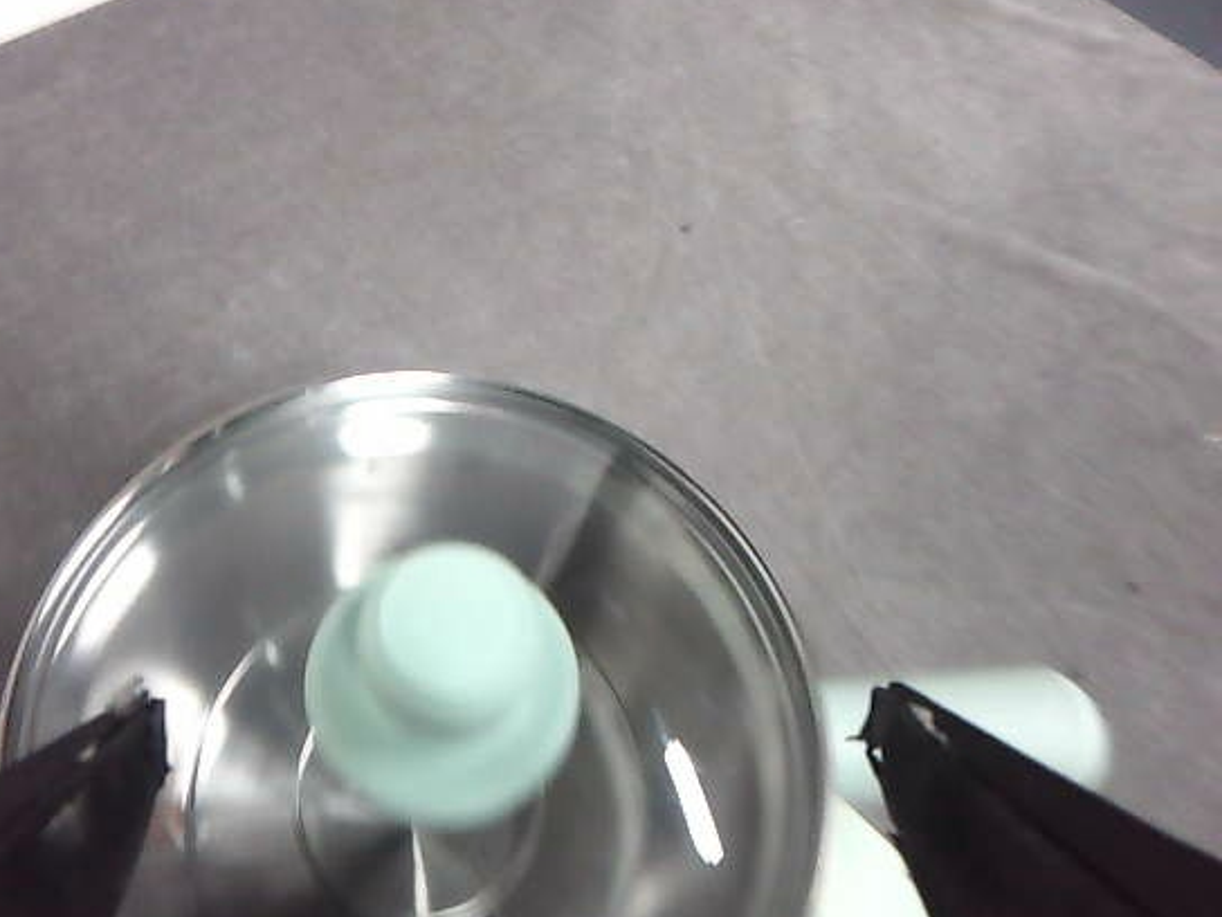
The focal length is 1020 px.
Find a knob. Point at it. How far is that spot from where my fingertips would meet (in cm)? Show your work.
Where the fingertips would meet: pixel (528, 720), depth ~ 12.3 cm
Knob: pixel (441, 679), depth ~ 16.5 cm
Ahead = object depth - fingertip depth = 16.5 - 12.3 = 4.2 cm
Right of the fingertips ~ -1.4 cm
Down from the fingertips ~ 0.3 cm
Straight-line distance = sqrt(ahead**2 + right**2 + down**2) = sqrt(4.2**2 + (-1.4)**2 + 0.3**2) = 4.4 cm
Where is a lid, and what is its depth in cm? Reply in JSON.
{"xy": [684, 612], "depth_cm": 23.0}
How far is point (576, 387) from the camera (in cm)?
43.0
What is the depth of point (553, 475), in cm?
24.6
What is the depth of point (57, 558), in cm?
35.7
